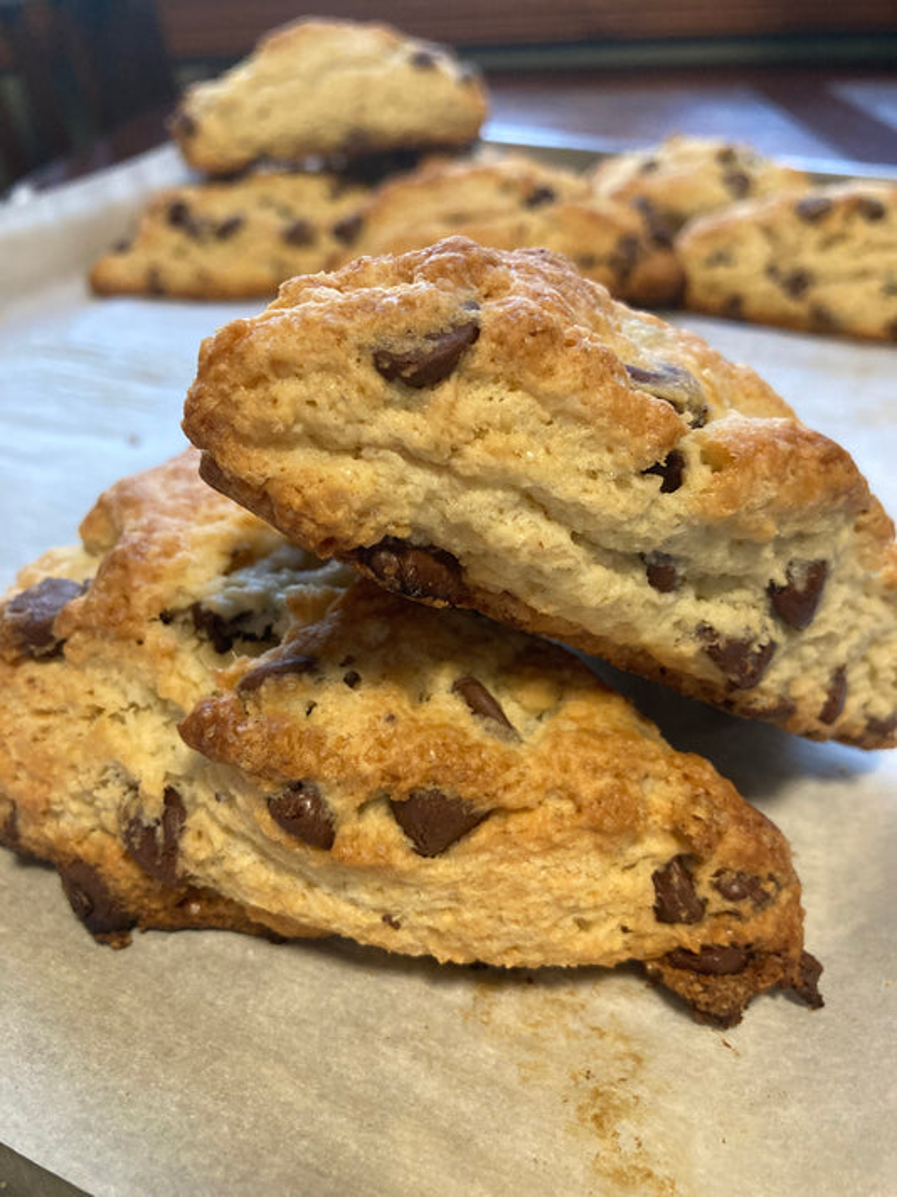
Q: In terms of distance to the camera, which is greater: the spot at pixel (561, 446) or the scone at (524, 223)?
A: the scone at (524, 223)
Q: At what distance from the camera does the spot at pixel (303, 827) appear?
A: 265 millimetres
Q: Quick one: depth of the triangular scone at (330, 100)?
A: 465 millimetres
Q: need distance the triangular scone at (330, 100) to the scone at (524, 223)
A: 73 millimetres
